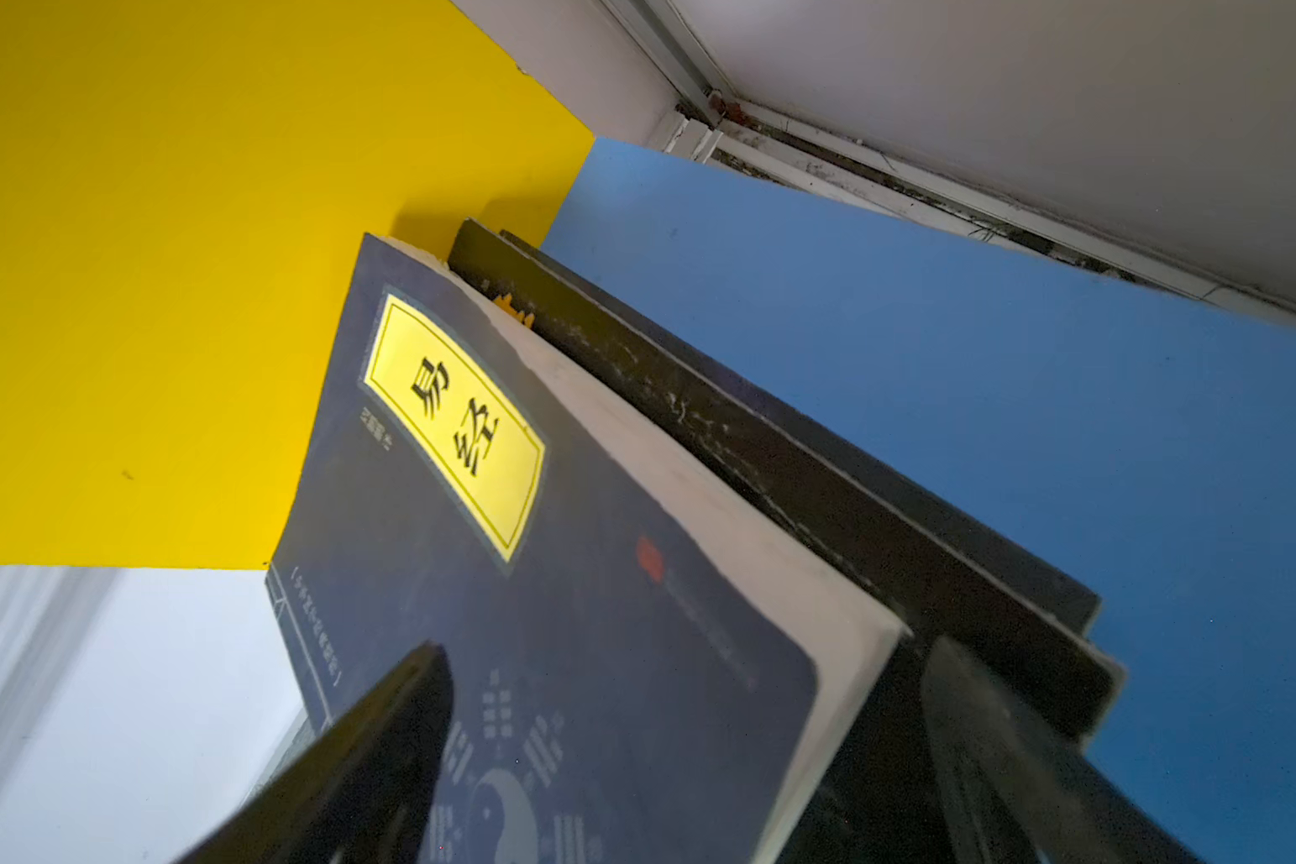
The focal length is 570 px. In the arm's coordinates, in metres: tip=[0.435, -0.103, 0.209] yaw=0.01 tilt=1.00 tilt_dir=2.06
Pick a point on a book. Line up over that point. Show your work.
Book: at (670, 655)
Going straight down, the gripper lands at: (680, 678)
Error right in the picture ≈ -0.001 m
Error up in the picture ≈ 0.004 m
Picture right, in the arm's axes = (cos(yaw), sin(yaw)) = (cos(0.01), sin(0.01)) = (1.000, 0.010)
Picture up, in the arm's axes = (-sin(yaw), cos(yaw)) = (-0.010, 1.000)
Move = error right · picture right + error up · picture up = -0.001 · (1.000, 0.010) + 0.004 · (-0.010, 1.000) = (-0.001, 0.004) m
Goal = tip + move = (0.435, -0.103) + (-0.001, 0.004) = (0.434, -0.099) m
Length of the move = √((-0.001)² + 0.004²) = 0.004 m
Lined up to begin with (within 0.02 m)? 0.004 < 0.02, so yes
